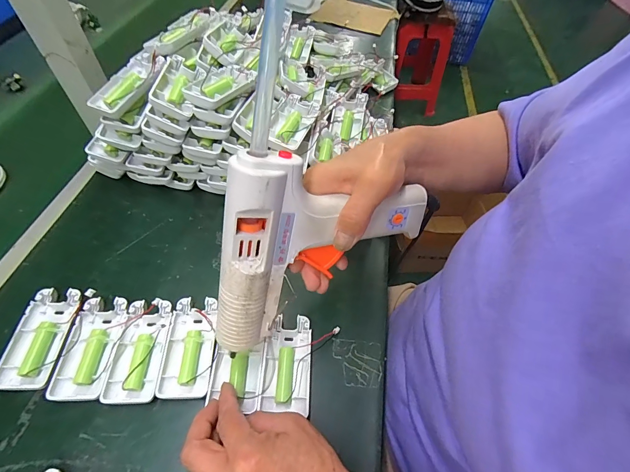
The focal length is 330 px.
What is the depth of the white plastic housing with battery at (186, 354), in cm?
31.7
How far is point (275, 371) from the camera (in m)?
0.30
